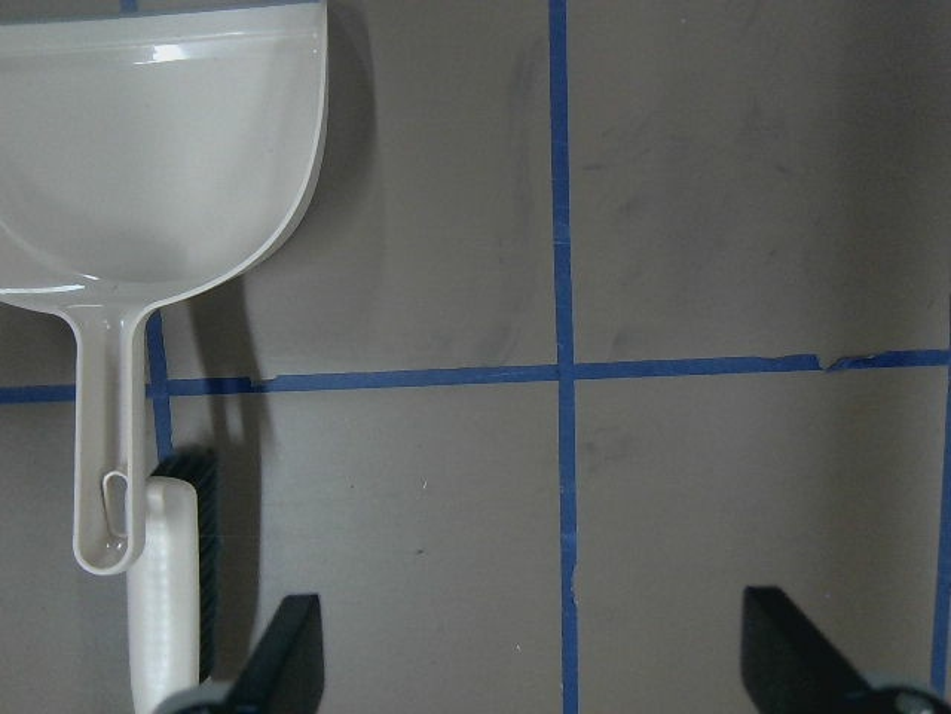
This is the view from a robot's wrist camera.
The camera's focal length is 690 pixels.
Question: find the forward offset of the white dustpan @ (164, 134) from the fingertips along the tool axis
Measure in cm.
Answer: Around 25.1cm.

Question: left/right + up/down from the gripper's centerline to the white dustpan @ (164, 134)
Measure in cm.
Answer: Left by 19.5cm, up by 16.1cm.

